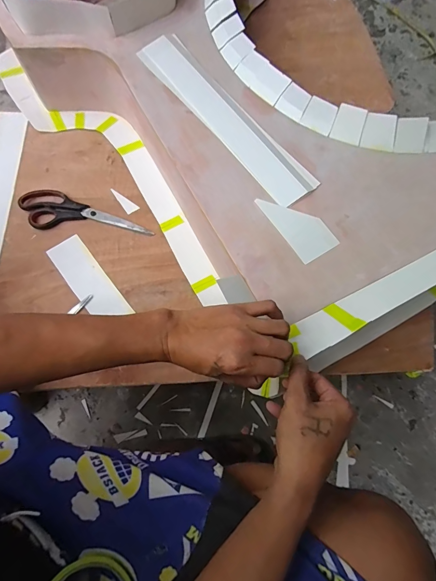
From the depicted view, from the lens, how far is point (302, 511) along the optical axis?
268mm

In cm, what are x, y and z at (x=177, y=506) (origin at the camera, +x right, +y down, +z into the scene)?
(-4.1, 22.2, 33.7)

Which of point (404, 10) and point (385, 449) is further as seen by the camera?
point (404, 10)

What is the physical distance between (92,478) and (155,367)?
179 mm

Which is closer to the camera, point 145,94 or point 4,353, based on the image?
point 4,353

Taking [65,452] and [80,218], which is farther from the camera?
[80,218]

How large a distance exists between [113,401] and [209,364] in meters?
0.491

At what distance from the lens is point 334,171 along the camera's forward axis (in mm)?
483

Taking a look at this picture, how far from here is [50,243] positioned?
57.5cm

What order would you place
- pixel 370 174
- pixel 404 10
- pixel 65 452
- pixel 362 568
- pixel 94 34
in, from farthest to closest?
1. pixel 404 10
2. pixel 94 34
3. pixel 370 174
4. pixel 65 452
5. pixel 362 568

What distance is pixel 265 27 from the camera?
754 mm

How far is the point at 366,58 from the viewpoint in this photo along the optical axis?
756mm

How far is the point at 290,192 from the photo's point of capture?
464 mm

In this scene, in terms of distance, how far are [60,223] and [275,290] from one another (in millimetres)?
405

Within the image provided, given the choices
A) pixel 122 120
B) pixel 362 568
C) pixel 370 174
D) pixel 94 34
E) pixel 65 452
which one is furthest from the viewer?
pixel 122 120

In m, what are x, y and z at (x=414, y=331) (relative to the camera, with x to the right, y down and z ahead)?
(0.330, 0.070, 0.559)

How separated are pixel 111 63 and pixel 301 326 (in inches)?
20.98

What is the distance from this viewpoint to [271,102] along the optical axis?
20.42 inches

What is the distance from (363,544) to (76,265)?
1.734 feet

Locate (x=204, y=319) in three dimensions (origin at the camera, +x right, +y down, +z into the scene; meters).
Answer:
(-0.014, 0.030, 0.343)

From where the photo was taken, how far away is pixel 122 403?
2.367 ft

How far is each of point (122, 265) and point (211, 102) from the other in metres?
0.293

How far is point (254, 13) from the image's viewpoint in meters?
0.766
